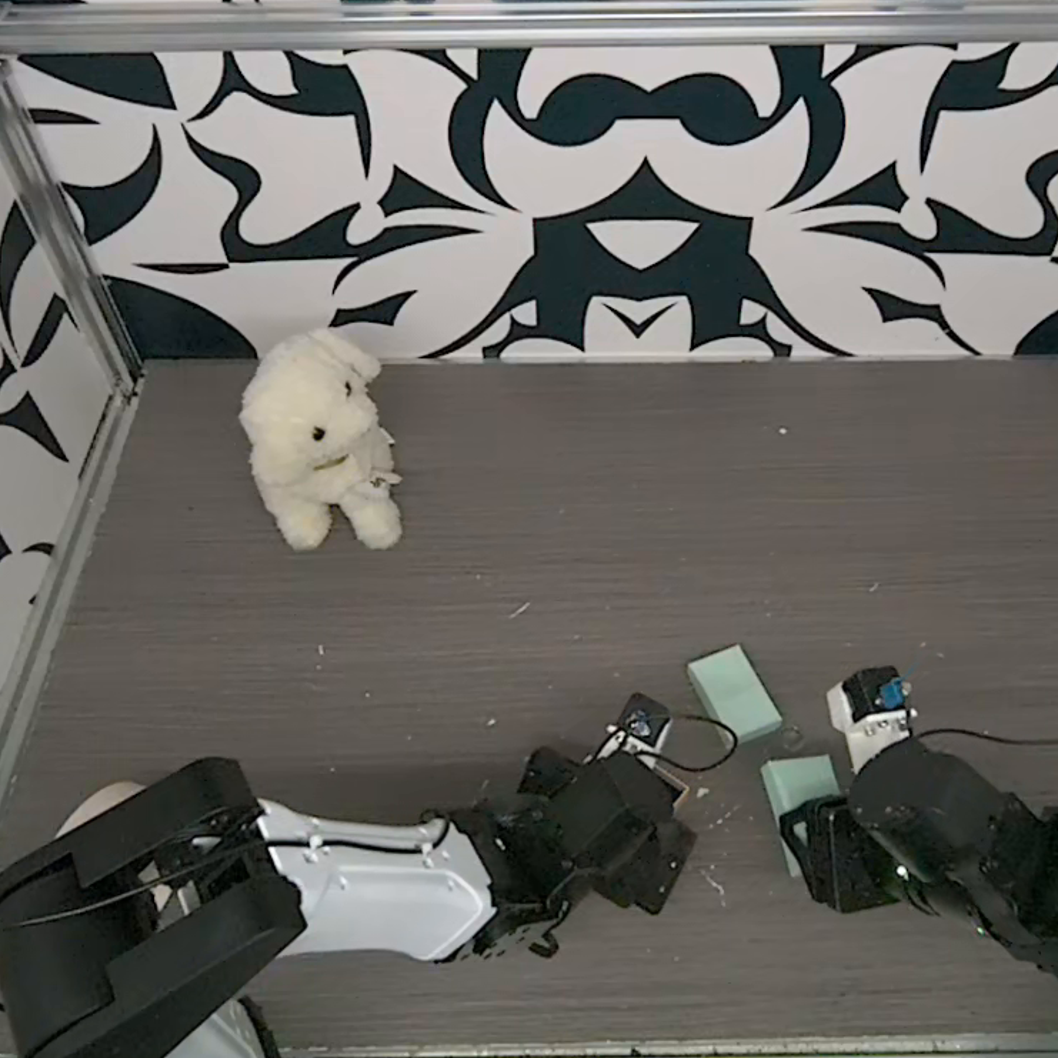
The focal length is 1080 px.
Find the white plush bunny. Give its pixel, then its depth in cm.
(321, 447), 95.1 cm
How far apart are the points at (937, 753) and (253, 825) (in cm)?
35.0
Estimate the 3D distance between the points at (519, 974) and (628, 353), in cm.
68.8
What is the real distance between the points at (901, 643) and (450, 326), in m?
0.603
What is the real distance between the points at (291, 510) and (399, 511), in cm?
10.3
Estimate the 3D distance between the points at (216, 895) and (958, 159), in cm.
94.5
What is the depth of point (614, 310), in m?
1.219
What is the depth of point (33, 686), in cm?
102.9
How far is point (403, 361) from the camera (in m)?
1.259
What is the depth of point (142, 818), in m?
0.482
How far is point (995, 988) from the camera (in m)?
0.815
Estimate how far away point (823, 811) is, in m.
0.690
